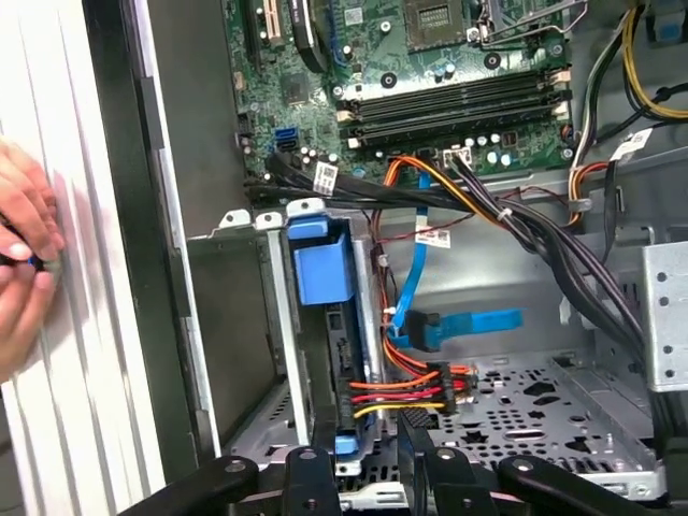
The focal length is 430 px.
Q: Estimate depth: the spot at 601,109. In meters, please.
A: about 0.300 meters
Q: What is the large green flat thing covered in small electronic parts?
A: A computer motherboard
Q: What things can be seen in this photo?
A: An open computer case with a green circuit board, cables and a blue drive bracket, plus a person's hands and black gripper fingers.
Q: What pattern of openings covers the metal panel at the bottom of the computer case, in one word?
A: Perforated
Q: How much farther from the camera is the spot at 96,443 than the point @ 320,269? In meters, please.
A: about 0.213 meters
